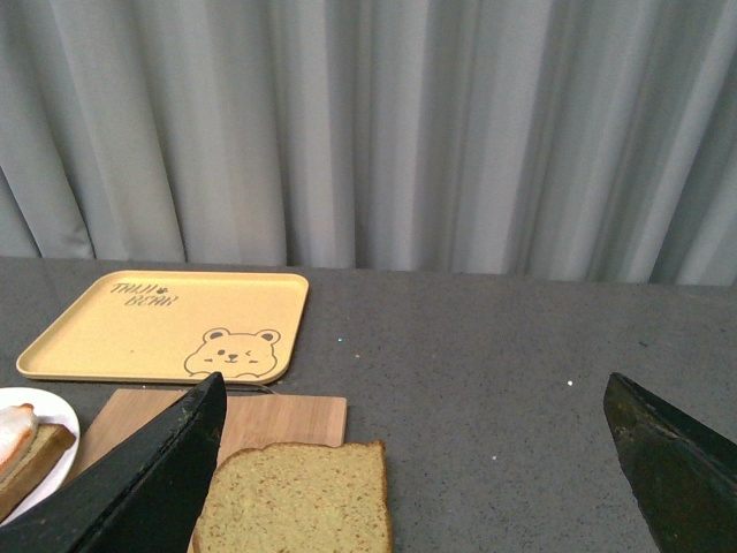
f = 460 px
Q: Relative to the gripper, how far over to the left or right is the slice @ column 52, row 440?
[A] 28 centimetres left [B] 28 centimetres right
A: A
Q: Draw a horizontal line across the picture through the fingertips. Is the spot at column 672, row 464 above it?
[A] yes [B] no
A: B
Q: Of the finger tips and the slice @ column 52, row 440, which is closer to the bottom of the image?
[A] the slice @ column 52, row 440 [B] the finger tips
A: A
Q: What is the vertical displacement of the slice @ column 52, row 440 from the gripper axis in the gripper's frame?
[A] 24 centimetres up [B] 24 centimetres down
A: B
